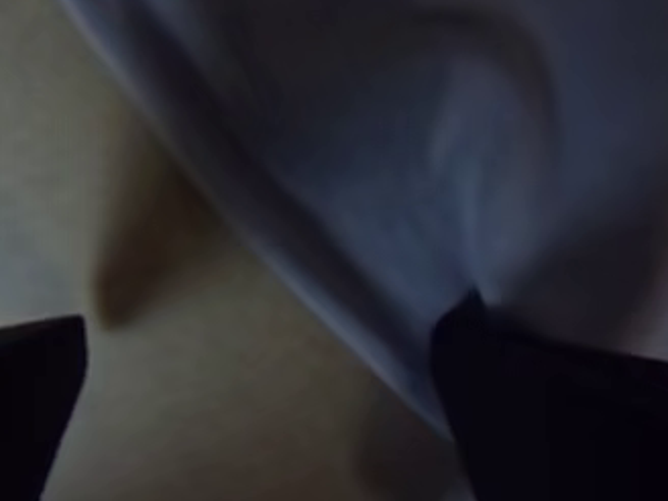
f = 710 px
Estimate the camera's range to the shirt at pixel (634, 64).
approx. 10.3 centimetres
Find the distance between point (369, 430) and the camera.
approx. 12.7 centimetres
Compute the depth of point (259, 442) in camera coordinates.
approx. 12.8 centimetres
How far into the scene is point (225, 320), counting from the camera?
approx. 11.8 centimetres
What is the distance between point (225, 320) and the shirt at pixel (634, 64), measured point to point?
approx. 7.9 centimetres
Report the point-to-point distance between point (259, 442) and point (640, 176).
approx. 8.2 centimetres
